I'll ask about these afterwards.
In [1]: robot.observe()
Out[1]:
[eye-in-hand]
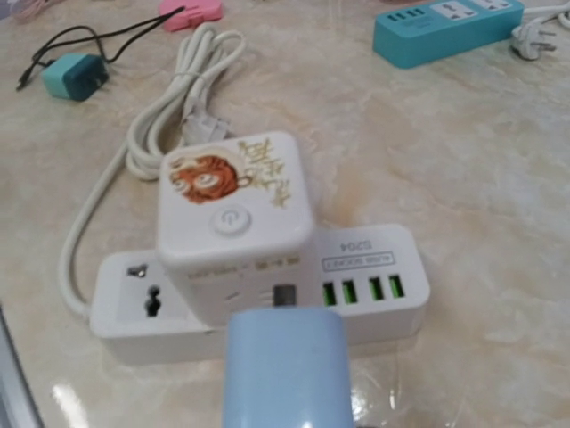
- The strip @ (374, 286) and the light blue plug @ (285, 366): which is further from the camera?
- the strip
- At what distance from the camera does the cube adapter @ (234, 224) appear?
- approximately 0.151 m
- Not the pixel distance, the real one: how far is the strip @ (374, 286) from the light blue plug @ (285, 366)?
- approximately 0.126 m
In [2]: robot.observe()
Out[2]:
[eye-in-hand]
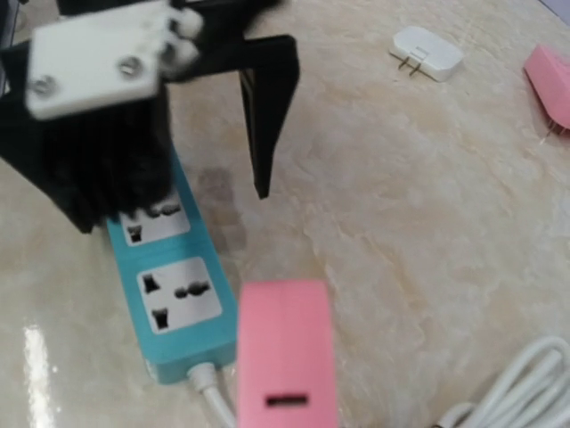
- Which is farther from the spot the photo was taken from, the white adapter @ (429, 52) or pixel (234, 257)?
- the white adapter @ (429, 52)
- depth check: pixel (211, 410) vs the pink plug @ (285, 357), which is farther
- pixel (211, 410)
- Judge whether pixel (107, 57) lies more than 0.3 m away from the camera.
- no
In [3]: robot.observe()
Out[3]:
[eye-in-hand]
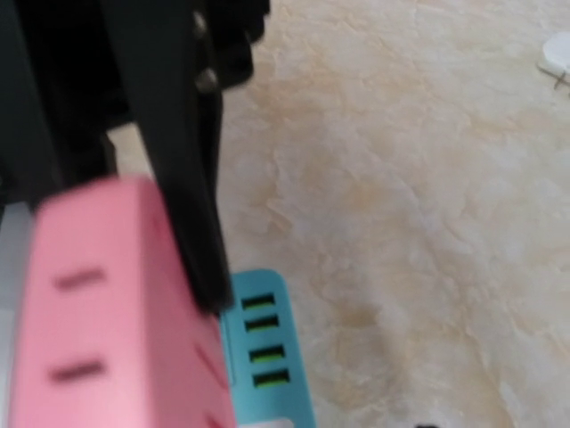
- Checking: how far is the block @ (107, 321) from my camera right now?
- approximately 0.047 m
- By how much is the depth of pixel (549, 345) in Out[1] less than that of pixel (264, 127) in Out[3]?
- 0.077 m
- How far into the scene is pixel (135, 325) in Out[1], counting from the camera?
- approximately 0.197 m
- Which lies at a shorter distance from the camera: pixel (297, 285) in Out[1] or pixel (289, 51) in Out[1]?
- pixel (297, 285) in Out[1]
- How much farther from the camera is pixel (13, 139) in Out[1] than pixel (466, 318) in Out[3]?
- 0.155 m
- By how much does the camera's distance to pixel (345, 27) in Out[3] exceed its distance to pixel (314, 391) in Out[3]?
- approximately 0.182 m
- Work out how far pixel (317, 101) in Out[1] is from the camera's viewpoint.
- approximately 0.348 m
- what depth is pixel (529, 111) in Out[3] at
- approximately 0.283 m
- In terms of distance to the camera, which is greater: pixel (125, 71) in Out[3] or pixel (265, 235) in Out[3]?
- pixel (265, 235) in Out[3]
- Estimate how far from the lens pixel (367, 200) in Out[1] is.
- approximately 0.277 m
